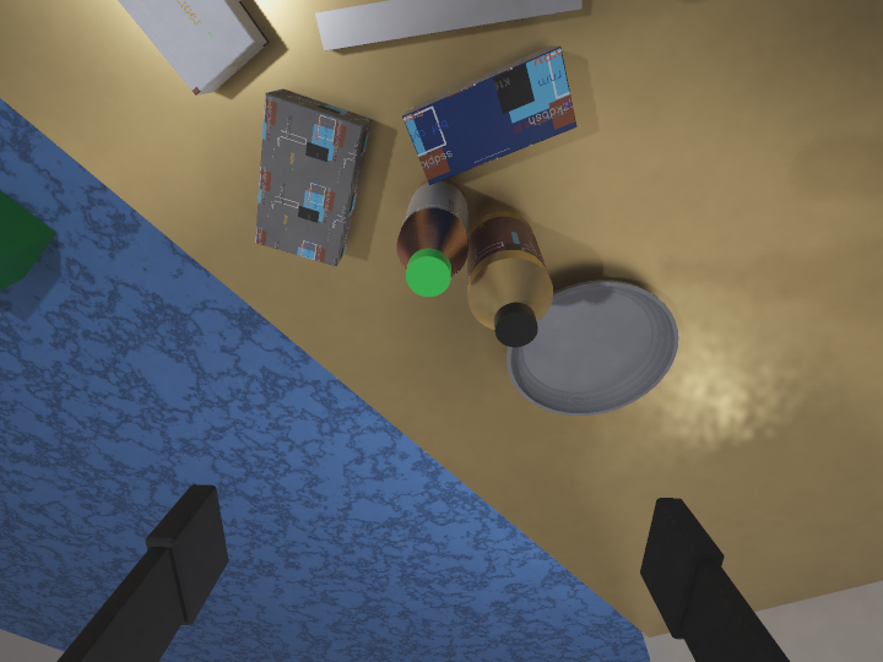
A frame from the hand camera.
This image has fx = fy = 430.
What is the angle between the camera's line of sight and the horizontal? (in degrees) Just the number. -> 56
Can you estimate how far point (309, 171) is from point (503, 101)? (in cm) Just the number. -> 17
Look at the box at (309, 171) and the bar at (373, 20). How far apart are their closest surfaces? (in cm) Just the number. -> 4
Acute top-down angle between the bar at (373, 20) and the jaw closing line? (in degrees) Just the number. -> 9
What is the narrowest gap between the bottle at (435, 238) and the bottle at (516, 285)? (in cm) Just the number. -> 1
